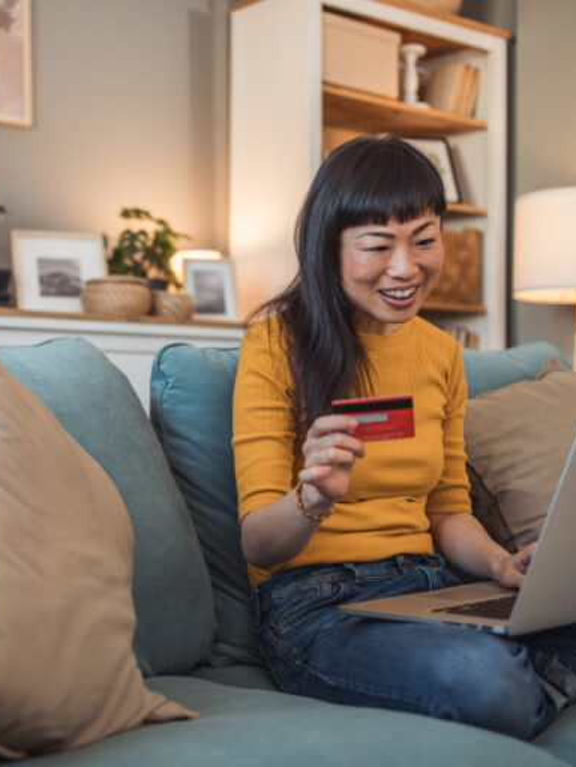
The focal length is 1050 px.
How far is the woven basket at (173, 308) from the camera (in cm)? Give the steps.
Endpoints: (151, 307), (195, 307)
Real size ≈ 13.4 cm
Apparent size = 195 − 151 = 44 px
Distance = focal length × real size / apparent size = 1050 × 13.4 / 44 = 319.8 cm
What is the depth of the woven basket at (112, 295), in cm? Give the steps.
Endpoints: (80, 295), (151, 299)
Real size ≈ 21.0 cm
Apparent size = √((151 − 80)² + (299 − 295)²) = 71 px
Distance = focal length × real size / apparent size = 1050 × 21.0 / 71 = 310.6 cm
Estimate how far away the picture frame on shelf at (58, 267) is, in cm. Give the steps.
Endpoints: (12, 271), (107, 271)
Real size ≈ 29.8 cm
Apparent size = 107 − 12 = 95 px
Distance = focal length × real size / apparent size = 1050 × 29.8 / 95 = 329.4 cm
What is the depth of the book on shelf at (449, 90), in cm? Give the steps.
Endpoints: (425, 90), (478, 90)
Real size ≈ 20.0 cm
Apparent size = 478 − 425 = 53 px
Distance = focal length × real size / apparent size = 1050 × 20.0 / 53 = 396.2 cm
